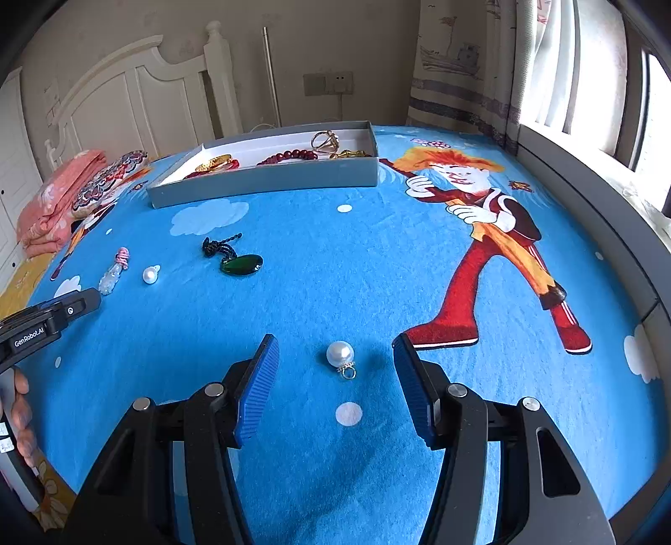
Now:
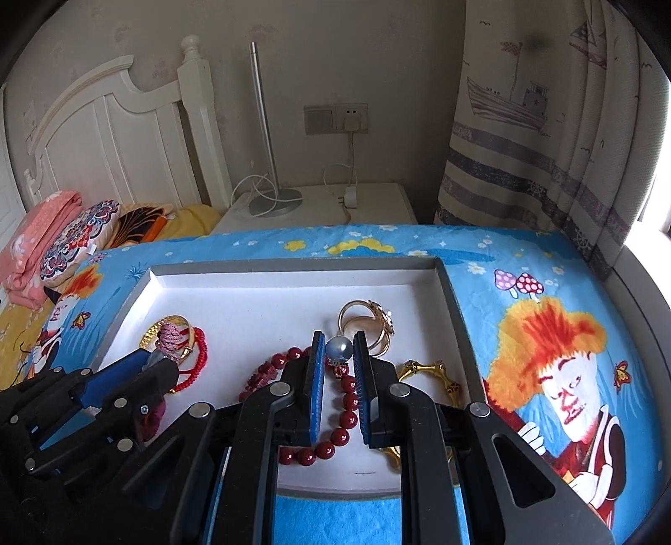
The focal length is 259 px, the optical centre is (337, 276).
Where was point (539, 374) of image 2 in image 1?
[430, 163]
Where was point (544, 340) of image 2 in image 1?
[440, 158]
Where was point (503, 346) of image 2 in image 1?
[406, 155]
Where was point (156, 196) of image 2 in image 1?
[179, 148]
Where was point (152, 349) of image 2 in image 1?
[202, 172]
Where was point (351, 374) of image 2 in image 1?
[315, 158]
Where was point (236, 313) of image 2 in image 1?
[257, 153]
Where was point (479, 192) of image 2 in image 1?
[428, 121]
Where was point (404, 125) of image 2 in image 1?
[382, 87]
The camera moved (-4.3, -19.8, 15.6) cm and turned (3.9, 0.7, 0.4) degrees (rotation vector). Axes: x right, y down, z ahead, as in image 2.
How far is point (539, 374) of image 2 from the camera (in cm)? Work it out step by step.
Match in image 1: (430, 163)
Lens distortion: too large to triangulate
Estimated depth: about 14.5 cm
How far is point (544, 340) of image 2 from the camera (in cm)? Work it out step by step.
Match in image 1: (440, 158)
Lens distortion: too large to triangulate
Estimated depth: about 16.6 cm
